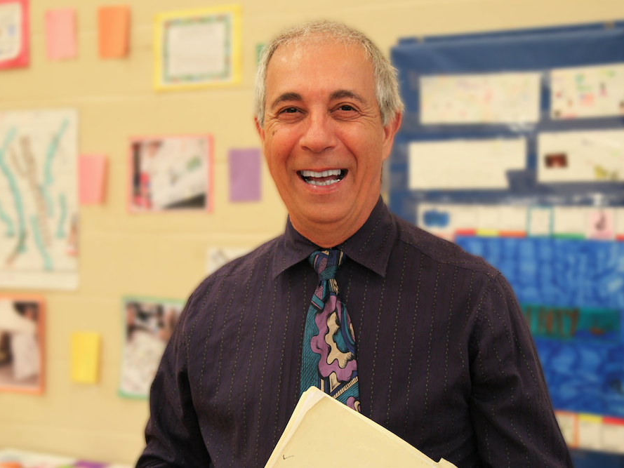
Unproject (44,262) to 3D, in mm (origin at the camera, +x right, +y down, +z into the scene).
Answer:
(-953, 103, 2157)

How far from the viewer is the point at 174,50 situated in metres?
2.02

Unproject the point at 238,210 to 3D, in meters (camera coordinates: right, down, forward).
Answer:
(-0.24, -0.08, 1.98)

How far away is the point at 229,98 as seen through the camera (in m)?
1.98

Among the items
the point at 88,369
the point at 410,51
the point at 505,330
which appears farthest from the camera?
the point at 88,369

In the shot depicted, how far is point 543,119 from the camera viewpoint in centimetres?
169

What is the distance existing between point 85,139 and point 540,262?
5.06 feet

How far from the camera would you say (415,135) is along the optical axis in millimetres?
1791

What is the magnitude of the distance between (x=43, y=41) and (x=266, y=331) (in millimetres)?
1690

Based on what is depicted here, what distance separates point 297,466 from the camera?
0.78m

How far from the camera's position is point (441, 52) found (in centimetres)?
175

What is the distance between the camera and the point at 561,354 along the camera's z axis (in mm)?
1665

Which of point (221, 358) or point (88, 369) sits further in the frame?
point (88, 369)

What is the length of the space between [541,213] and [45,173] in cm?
166

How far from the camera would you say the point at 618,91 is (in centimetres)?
162

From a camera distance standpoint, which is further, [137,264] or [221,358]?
[137,264]

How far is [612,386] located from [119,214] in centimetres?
160

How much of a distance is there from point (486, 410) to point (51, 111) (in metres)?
1.87

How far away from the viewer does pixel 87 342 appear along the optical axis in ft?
6.92

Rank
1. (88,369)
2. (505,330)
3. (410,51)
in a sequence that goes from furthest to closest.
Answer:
(88,369) > (410,51) > (505,330)

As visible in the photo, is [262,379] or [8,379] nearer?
[262,379]

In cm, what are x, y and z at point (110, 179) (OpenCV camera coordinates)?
(-70, -19, 210)

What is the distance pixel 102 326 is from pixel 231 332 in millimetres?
1236
